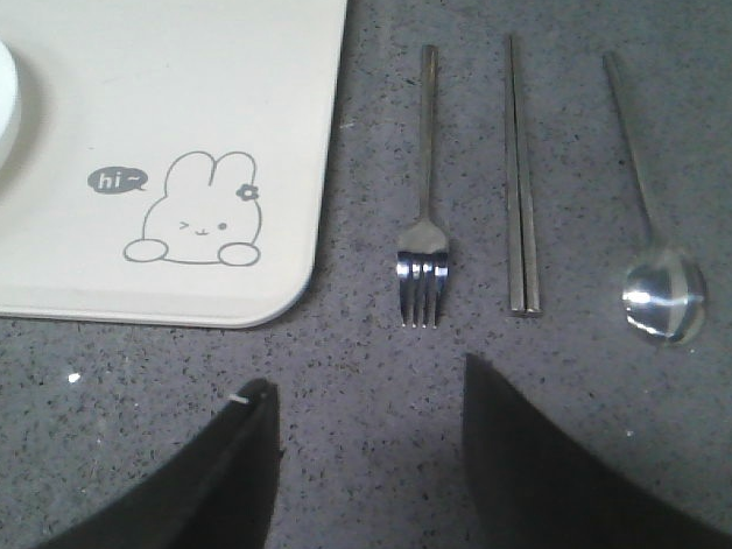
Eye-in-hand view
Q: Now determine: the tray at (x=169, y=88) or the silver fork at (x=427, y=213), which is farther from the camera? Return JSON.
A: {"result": "tray"}
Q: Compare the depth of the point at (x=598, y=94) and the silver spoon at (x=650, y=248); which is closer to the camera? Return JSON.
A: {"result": "silver spoon at (x=650, y=248)"}
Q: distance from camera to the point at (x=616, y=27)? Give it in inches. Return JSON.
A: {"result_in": 13.9}
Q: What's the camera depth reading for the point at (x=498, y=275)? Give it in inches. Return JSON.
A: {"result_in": 10.8}
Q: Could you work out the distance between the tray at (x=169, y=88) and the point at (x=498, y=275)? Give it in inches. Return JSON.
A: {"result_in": 8.6}
